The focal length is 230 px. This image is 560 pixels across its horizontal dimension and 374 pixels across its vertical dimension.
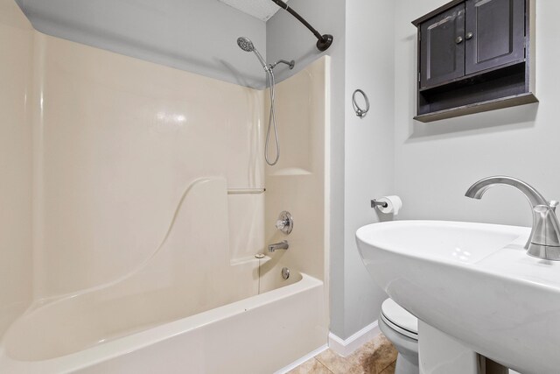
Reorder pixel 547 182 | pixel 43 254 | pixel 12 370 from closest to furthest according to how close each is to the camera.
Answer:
pixel 12 370
pixel 547 182
pixel 43 254

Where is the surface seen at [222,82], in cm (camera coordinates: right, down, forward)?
(-39, -70, 152)

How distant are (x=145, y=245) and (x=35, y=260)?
43 cm

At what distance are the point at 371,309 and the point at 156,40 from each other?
6.48 feet

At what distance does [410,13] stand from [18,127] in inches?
77.9

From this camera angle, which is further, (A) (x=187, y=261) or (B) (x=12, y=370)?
(A) (x=187, y=261)

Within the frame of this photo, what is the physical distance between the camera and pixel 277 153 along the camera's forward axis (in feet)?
4.91

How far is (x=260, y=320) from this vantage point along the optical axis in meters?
0.94

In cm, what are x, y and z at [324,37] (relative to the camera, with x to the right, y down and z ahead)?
(23, -78, 118)

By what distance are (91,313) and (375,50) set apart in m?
1.98

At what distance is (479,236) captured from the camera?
0.78m

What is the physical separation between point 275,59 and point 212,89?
51 centimetres

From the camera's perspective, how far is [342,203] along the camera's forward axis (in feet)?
3.70

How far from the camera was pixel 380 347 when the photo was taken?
46.2 inches

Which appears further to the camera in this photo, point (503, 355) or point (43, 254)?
point (43, 254)

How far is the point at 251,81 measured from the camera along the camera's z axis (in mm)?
1687

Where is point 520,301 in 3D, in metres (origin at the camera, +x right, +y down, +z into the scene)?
(0.34, 0.16, 0.32)

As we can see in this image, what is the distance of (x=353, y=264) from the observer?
1154 millimetres

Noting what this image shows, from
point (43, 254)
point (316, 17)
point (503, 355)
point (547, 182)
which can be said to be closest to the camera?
point (503, 355)

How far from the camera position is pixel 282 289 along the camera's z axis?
1088mm

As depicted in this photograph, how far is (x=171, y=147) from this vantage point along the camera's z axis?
1343mm

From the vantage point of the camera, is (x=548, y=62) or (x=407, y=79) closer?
(x=548, y=62)

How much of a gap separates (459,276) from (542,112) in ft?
3.27
